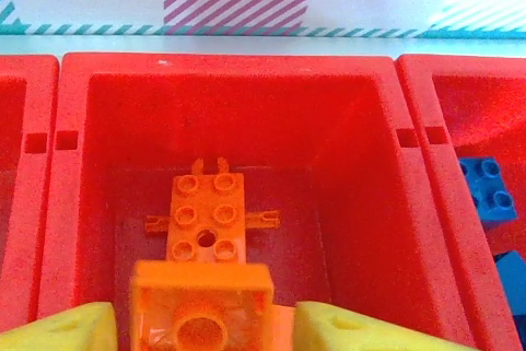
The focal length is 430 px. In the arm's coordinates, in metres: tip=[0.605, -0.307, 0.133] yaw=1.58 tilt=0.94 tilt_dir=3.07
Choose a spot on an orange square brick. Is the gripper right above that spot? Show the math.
Orange square brick: pixel (201, 322)
Spot straight below the gripper: (204, 326)
Offset right in the image ≈ 0.000 m
Offset up in the image ≈ 0.002 m
Image right, in the arm's axes = (cos(yaw), sin(yaw)) = (cos(1.58), sin(1.58)) = (-0.009, 1.000)
Image up, in the arm's axes = (-sin(yaw), cos(yaw)) = (-1.000, -0.009)
Move = offset right * image right + offset up * image up = 0.000 * (-0.009, 1.000) + 0.002 * (-1.000, -0.009) = (-0.002, 0.000) m
Goal = tip + move = (0.605, -0.307) + (-0.002, 0.000) = (0.603, -0.307) m
Distance to move = sqrt((-0.002)^2 + 0.000^2) = 0.002 m
Lined up (within 0.02 m)? 0.002 < 0.02, so yes
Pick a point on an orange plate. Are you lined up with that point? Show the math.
Orange plate: pixel (207, 215)
Spot straight below the gripper: (204, 326)
Offset right in the image ≈ 0.009 m
Offset up in the image ≈ 0.052 m
Image right, in the arm's axes = (cos(yaw), sin(yaw)) = (cos(1.58), sin(1.58)) = (-0.009, 1.000)
Image up, in the arm's axes = (-sin(yaw), cos(yaw)) = (-1.000, -0.009)
Move = offset right * image right + offset up * image up = 0.009 * (-0.009, 1.000) + 0.052 * (-1.000, -0.009) = (-0.052, 0.009) m
Goal = tip + move = (0.605, -0.307) + (-0.052, 0.009) = (0.553, -0.298) m
Distance to move = sqrt((-0.052)^2 + 0.009^2) = 0.053 m
Lined up (within 0.02 m)? 0.053 >= 0.02, so no
